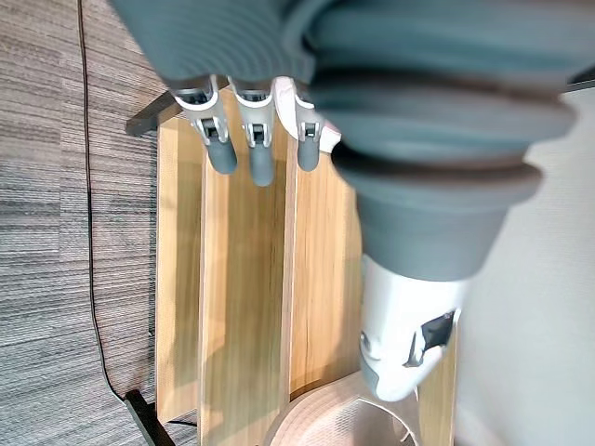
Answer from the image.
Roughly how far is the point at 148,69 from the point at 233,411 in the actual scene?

59.9cm

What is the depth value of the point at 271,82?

10.6cm

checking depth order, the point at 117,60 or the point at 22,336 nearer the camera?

the point at 22,336

